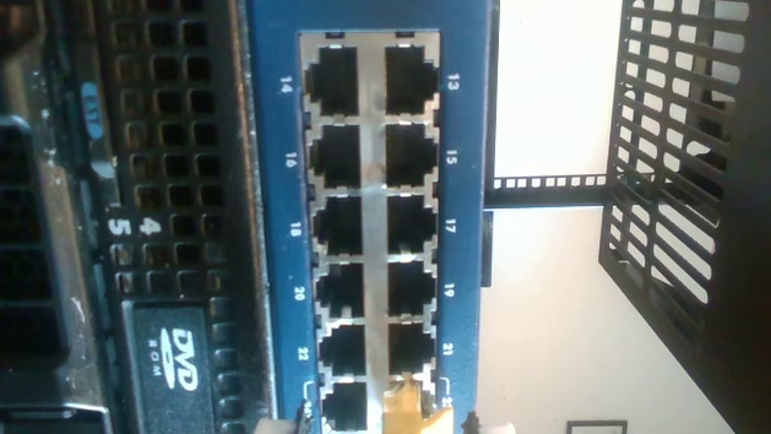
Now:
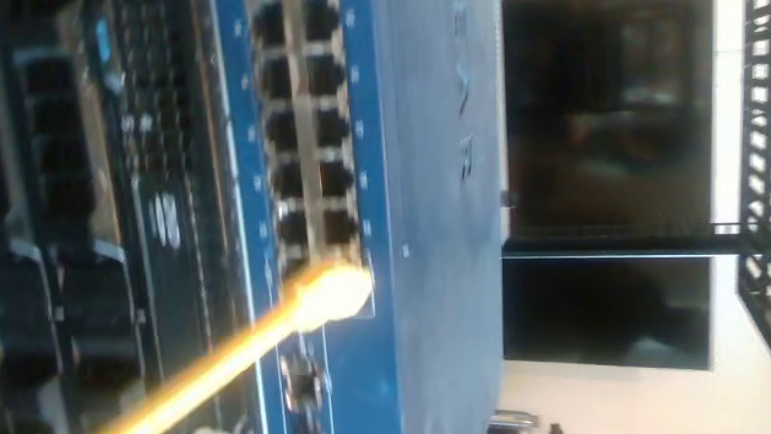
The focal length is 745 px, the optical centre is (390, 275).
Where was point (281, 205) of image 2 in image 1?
[330, 323]
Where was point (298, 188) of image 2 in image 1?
[357, 299]
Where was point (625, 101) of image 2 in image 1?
hidden
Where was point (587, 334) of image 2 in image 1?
hidden
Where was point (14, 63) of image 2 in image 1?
out of view
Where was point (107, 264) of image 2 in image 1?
[76, 418]
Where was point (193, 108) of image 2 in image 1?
[227, 207]
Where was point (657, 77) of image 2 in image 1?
out of view
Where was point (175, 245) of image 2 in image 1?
[190, 389]
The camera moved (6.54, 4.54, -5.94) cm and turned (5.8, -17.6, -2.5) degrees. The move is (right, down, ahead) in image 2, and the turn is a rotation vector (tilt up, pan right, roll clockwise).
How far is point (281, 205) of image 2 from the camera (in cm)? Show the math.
Same point in image 1: (330, 323)
Lens distortion: small
Without the rotation = (330, 323) rotated by (-5.8, 17.6, 2.5) degrees = (559, 404)
Shift in x = 559 - 281 = 278 px
Pixels from centre = 559 - 390 = 169 px
Depth = (focal length * move right - pixels from centre * move ahead) / shift = (745 * 6.54 - 169 * (-5.94)) / 278 = (4872.3 - (-1003.86)) / 278 = 5876.16 / 278 = 21.1 cm
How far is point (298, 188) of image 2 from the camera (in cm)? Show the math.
Same point in image 1: (357, 299)
Lens distortion: small
Without the rotation = (357, 299) rotated by (-5.8, 17.6, 2.5) degrees = (589, 381)
Shift in x = 589 - 298 = 291 px
Pixels from centre = 589 - 390 = 199 px
Depth = (focal length * move right - pixels from centre * move ahead) / shift = (745 * 6.54 - 199 * (-5.94)) / 291 = (4872.3 - (-1182.06)) / 291 = 6054.36 / 291 = 20.8 cm
